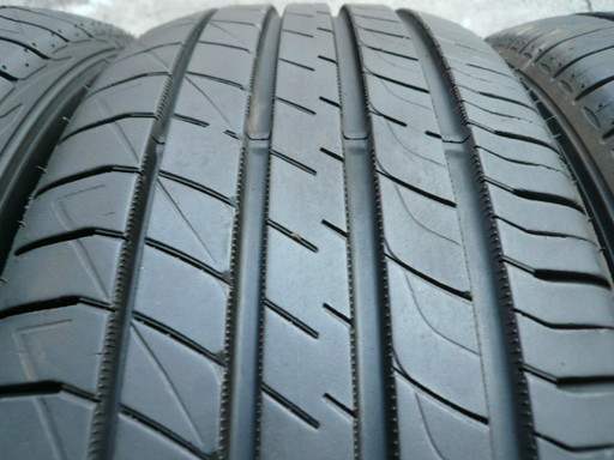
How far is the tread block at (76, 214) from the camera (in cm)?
16.7
